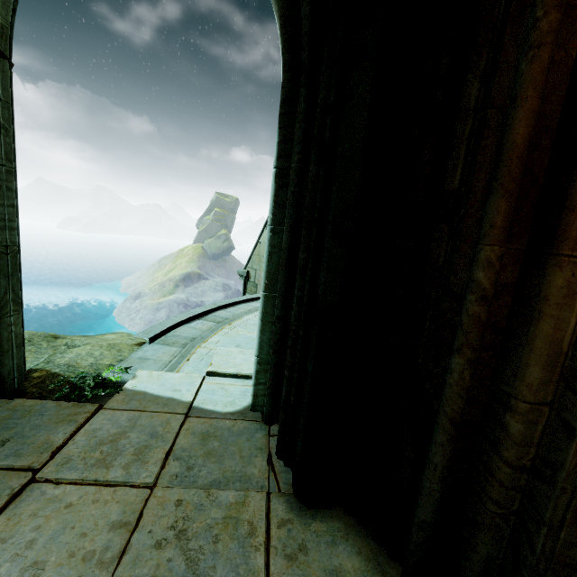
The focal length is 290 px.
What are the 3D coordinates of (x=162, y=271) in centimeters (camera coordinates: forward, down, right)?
(6806, -393, -2967)

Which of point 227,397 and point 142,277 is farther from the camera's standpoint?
point 142,277

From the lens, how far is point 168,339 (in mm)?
4578

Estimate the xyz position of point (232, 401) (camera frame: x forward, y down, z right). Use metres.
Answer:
(3.12, 1.22, -0.61)

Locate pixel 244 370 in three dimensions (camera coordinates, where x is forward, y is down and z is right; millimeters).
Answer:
(3709, 1049, -562)

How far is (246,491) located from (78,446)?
1370 mm

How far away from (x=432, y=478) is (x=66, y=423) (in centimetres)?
280

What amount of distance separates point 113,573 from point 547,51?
9.98 feet

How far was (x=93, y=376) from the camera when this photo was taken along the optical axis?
124 inches

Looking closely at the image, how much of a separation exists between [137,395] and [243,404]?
3.60ft

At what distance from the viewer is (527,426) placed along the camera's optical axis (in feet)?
4.00

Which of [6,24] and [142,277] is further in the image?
[142,277]

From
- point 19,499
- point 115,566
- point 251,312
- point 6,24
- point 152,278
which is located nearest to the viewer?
point 115,566

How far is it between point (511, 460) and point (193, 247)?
74.1 meters

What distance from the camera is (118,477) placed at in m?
2.02

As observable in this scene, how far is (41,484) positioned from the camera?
192 cm

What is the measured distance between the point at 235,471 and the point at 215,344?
2534mm

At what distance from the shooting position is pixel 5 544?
157 centimetres

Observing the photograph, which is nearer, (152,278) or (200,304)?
(200,304)

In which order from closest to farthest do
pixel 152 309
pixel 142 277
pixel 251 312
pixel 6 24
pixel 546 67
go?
pixel 546 67
pixel 6 24
pixel 251 312
pixel 152 309
pixel 142 277

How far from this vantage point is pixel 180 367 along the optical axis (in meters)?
3.73

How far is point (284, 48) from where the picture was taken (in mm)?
2402

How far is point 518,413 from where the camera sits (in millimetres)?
1219
